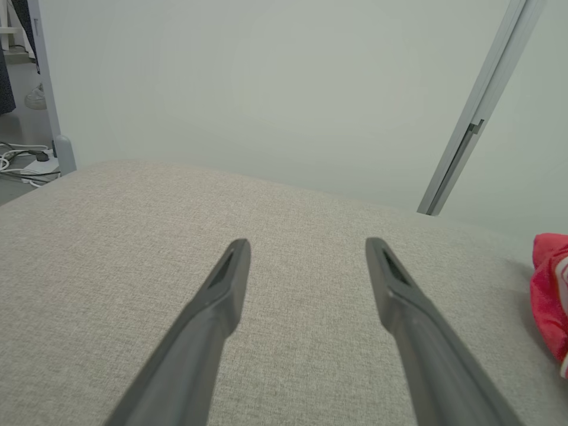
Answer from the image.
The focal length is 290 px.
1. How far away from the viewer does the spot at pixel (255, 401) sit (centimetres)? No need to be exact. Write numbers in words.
Eighteen centimetres.
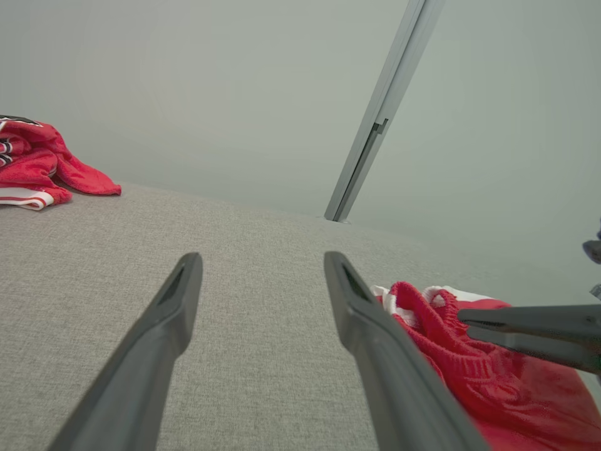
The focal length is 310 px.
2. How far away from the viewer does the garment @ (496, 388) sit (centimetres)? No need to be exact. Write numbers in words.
Twenty-one centimetres.
